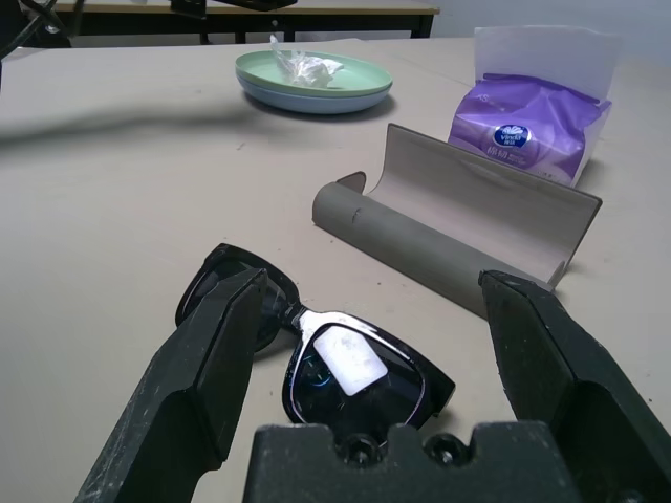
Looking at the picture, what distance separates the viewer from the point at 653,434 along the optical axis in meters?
0.07

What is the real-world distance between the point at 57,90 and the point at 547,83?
486 millimetres

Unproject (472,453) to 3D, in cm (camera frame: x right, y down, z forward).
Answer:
(1.9, 2.9, 5.7)

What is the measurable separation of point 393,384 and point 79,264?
18.0 centimetres

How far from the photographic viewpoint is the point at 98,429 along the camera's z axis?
15.3 cm

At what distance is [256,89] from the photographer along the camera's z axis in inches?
17.23

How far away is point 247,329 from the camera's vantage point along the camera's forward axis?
10.6 centimetres

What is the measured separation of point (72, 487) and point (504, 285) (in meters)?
0.15

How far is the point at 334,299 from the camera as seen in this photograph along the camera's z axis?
223 millimetres

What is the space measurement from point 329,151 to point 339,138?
0.03m

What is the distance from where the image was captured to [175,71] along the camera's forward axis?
1.736 ft

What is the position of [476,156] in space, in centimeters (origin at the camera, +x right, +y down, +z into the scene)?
(9.3, -6.0, 26.7)

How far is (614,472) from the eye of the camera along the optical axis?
6.9cm

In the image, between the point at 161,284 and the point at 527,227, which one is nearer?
the point at 161,284

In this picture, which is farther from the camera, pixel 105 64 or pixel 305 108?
pixel 105 64

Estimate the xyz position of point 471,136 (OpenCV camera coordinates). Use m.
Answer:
(0.124, -0.101, 0.370)

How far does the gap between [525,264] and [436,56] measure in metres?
0.62

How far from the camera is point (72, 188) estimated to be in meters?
0.29

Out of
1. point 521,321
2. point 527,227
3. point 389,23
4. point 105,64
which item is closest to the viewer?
point 521,321

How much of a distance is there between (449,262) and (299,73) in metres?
0.32

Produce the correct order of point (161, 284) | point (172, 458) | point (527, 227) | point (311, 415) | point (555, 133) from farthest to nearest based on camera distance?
point (555, 133) → point (527, 227) → point (161, 284) → point (311, 415) → point (172, 458)

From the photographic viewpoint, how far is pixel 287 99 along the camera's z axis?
42.6cm

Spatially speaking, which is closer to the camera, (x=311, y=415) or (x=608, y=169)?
(x=311, y=415)
